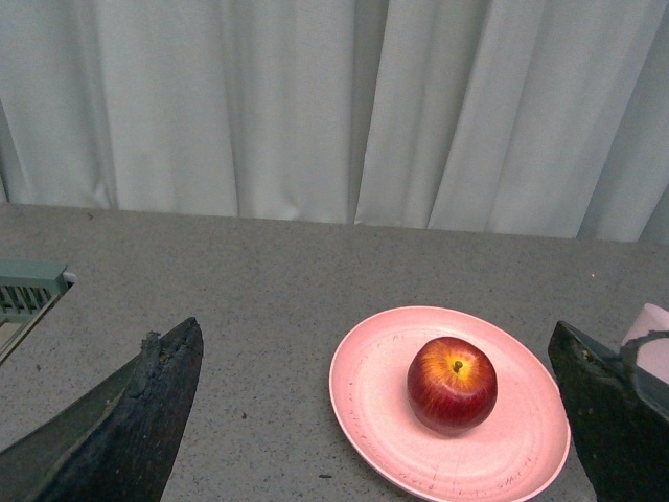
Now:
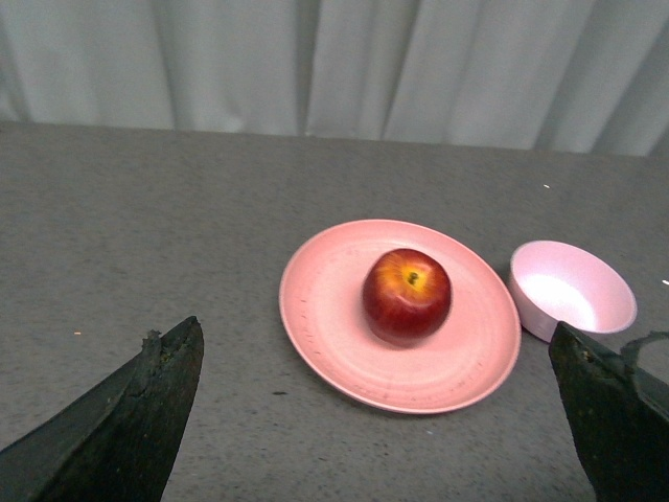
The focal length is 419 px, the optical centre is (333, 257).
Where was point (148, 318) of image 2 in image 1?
[207, 393]
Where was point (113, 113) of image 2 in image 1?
[186, 202]
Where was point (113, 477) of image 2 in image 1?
on the gripper
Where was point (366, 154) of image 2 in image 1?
[411, 241]
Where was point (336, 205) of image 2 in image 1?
[382, 290]
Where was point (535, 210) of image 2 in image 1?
[582, 300]
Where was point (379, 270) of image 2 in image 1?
[425, 357]
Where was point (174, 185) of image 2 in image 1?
[234, 268]
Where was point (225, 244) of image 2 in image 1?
[278, 324]
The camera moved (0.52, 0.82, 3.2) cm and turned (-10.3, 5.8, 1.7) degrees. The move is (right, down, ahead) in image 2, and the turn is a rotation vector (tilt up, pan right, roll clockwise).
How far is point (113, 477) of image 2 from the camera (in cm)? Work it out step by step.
In image 1: it moves with the camera, so can't triangulate
Depth by eye ≈ 6.7 cm
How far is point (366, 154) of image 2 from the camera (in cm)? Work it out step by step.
In image 1: (411, 241)
Lens distortion: small
With the camera's turn undone = (411, 241) rotated by (10.3, -5.8, -1.7) degrees = (367, 163)
Shift in y = 163 − 154 = 9 px, too small to triangulate
Depth by eye ≈ 63.9 cm
